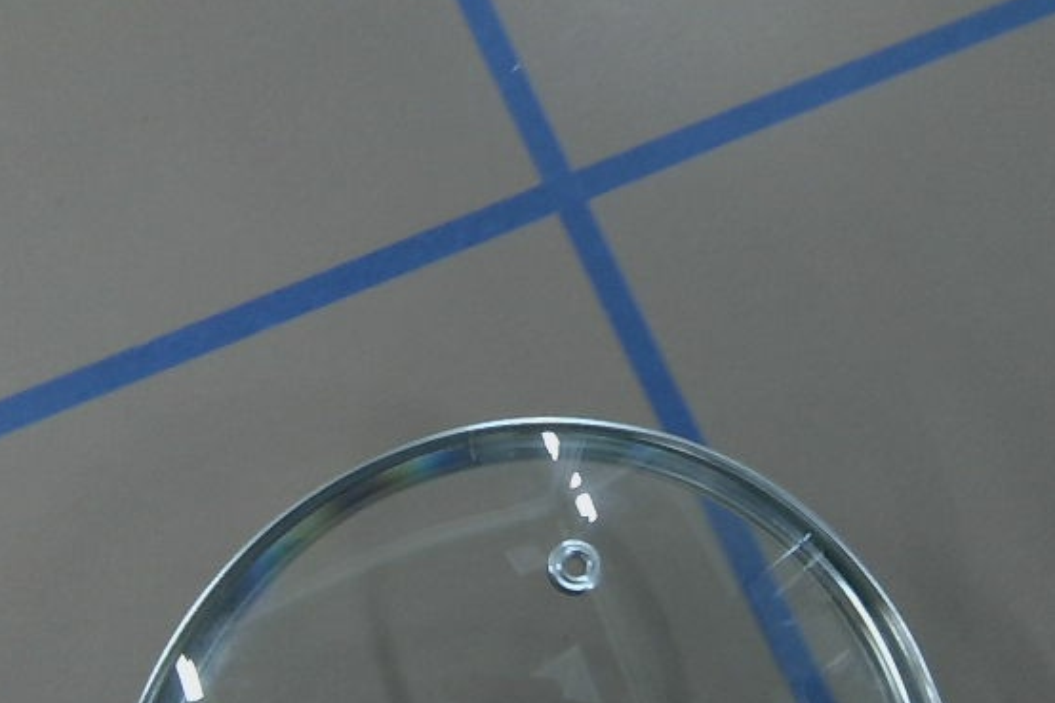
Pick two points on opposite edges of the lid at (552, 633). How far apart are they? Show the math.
Actual size: about 16.3 cm
Endpoints: (178, 633), (907, 633)
Size in the image = 907 - 178 = 729 px
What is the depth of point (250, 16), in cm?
28.0
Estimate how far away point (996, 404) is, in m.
0.273
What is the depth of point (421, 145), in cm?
27.6
